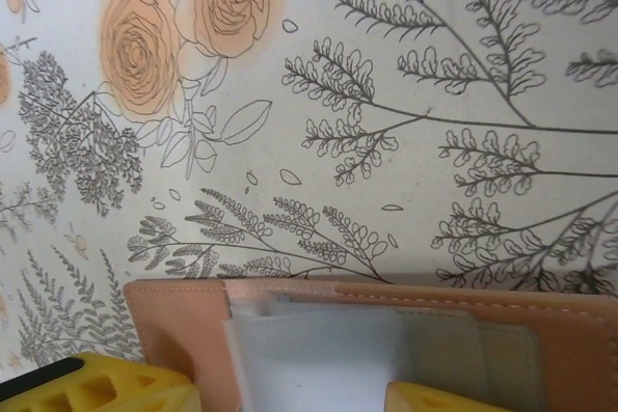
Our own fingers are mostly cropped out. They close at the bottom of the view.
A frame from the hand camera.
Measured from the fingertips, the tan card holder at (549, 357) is 5.4 cm away.
